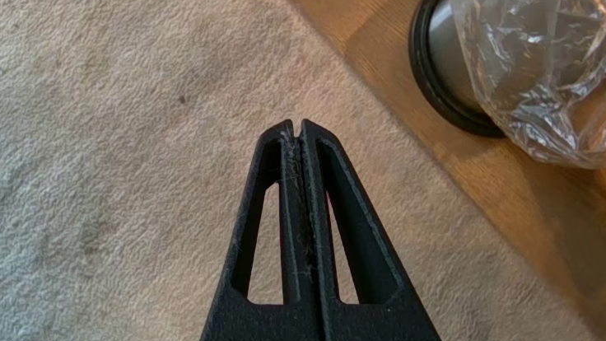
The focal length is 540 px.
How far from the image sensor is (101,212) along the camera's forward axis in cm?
63.6

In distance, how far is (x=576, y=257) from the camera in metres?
0.714

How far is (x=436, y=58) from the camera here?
68.0 centimetres

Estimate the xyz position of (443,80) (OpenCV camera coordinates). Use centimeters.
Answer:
(17.1, -11.1, 68.5)

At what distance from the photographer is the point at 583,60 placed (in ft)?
1.359

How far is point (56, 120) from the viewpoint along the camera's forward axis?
640 millimetres

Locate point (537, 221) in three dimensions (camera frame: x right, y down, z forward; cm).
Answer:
(29.3, 6.5, 71.1)

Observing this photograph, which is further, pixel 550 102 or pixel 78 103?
pixel 78 103

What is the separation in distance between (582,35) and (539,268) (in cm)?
38.3

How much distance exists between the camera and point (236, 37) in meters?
0.681

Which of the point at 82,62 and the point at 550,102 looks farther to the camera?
the point at 82,62

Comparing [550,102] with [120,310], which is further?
[120,310]

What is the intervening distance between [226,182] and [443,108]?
0.287m

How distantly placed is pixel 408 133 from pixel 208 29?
0.940 feet

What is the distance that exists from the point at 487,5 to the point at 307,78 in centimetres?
27.7

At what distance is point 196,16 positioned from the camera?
0.677 m

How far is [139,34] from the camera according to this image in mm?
665

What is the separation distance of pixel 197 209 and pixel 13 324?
0.843 ft

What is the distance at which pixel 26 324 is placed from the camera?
2.013 feet

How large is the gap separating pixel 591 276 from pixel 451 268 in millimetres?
181

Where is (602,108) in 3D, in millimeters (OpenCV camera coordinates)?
(221, -46, 423)
